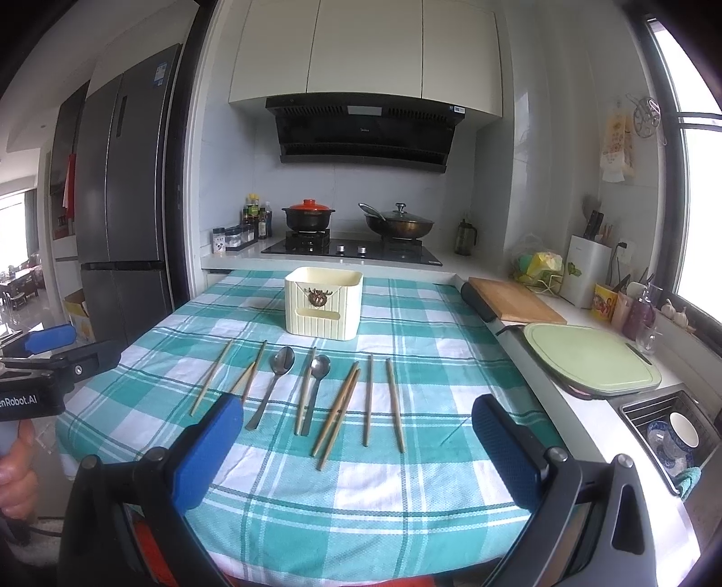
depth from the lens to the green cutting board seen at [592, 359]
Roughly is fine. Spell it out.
Four hundred twenty millimetres

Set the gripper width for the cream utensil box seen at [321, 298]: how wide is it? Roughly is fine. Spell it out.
One hundred sixty-three millimetres

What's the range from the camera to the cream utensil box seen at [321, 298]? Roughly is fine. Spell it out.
Five hundred seventy-one millimetres

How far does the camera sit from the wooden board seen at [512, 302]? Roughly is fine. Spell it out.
Six hundred seventy-nine millimetres

